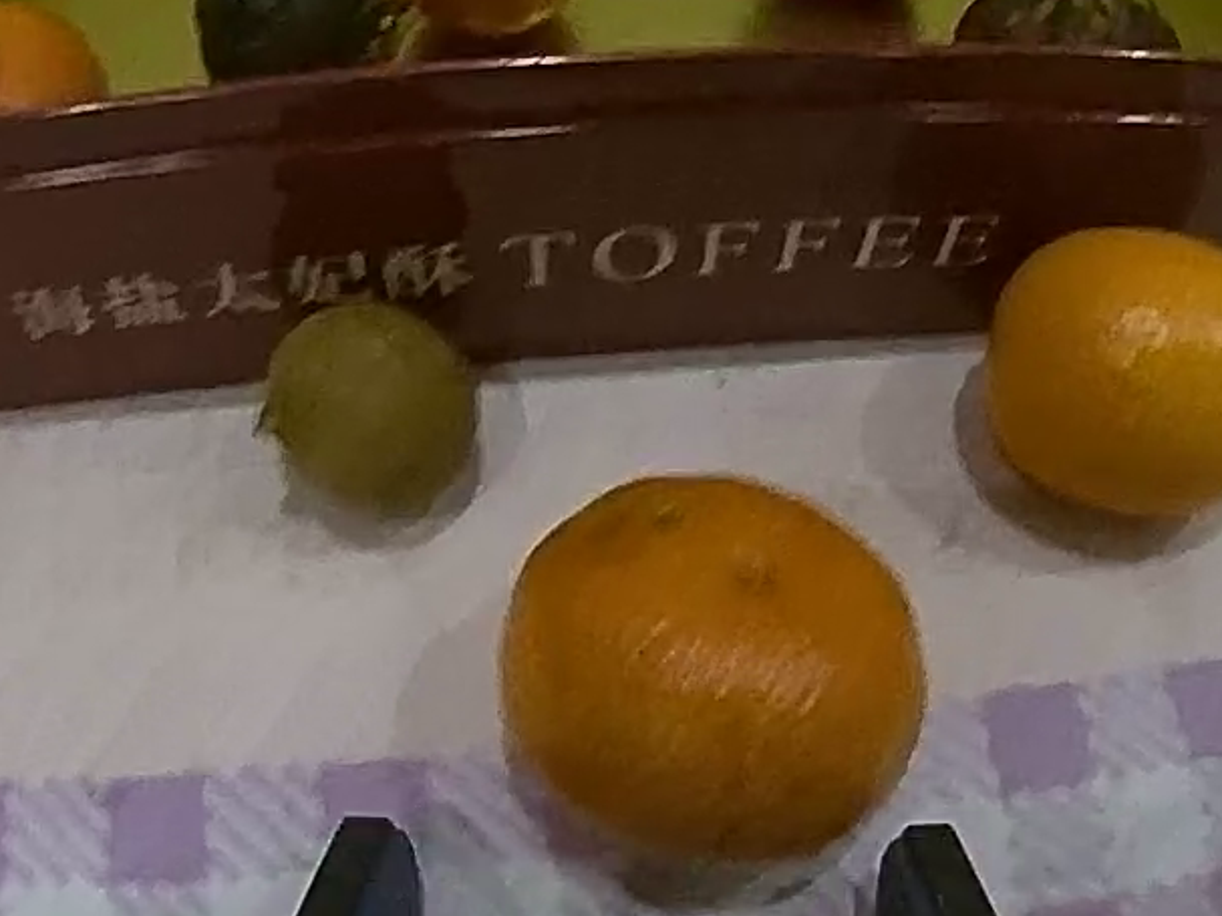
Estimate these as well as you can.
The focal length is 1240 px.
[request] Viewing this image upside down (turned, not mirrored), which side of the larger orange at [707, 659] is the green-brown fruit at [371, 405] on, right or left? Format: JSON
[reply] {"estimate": "right"}
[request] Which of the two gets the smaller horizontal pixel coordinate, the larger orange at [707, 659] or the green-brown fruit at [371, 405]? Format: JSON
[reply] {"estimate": "the green-brown fruit"}
